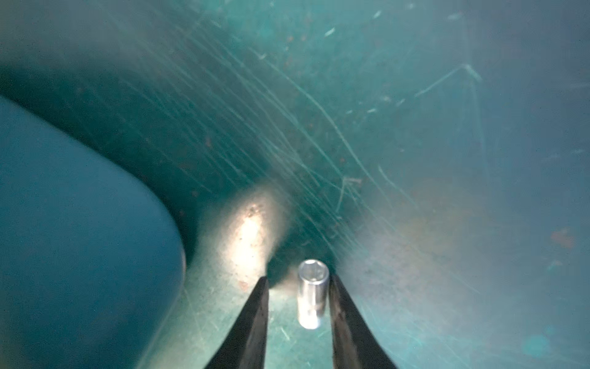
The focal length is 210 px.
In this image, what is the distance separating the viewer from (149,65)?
7.4 cm

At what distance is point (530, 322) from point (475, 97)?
10.1 cm

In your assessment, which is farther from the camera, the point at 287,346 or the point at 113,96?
the point at 287,346

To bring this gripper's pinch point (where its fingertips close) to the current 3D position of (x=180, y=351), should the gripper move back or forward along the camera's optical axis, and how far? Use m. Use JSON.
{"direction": "forward", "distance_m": 0.018}

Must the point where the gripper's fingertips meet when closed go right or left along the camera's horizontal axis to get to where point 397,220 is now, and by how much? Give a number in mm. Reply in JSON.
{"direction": "right", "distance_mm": 42}

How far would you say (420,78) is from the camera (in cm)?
7.0

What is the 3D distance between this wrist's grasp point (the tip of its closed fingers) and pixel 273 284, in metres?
0.011

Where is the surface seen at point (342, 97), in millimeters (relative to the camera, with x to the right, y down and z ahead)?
(17, -27, 73)

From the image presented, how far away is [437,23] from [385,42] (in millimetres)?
16

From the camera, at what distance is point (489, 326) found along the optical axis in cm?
9.6

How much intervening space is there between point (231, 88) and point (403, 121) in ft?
0.205

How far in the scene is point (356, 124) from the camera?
7.5cm

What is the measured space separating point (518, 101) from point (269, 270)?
0.364 feet

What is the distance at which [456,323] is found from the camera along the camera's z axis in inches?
3.82

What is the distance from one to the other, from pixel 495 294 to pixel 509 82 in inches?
3.25

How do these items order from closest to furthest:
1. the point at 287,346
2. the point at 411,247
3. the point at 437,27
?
the point at 437,27 → the point at 411,247 → the point at 287,346

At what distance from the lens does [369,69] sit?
0.070 metres

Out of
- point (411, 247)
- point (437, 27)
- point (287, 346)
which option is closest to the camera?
point (437, 27)

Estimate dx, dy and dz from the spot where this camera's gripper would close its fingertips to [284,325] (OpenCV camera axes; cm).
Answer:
(-0.5, 1.8, 0.9)

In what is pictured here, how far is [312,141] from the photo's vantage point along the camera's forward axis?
0.255ft

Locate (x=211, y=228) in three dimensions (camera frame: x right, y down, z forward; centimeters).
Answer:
(-3.6, 2.0, 9.0)

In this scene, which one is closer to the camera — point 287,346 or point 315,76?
point 315,76

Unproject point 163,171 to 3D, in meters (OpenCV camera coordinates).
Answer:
(-0.053, -0.003, 0.084)

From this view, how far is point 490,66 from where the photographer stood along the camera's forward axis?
6.8cm

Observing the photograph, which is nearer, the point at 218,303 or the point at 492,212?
the point at 492,212

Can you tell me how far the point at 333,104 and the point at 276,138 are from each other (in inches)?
0.93

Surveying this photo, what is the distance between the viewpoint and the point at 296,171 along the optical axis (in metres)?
0.081
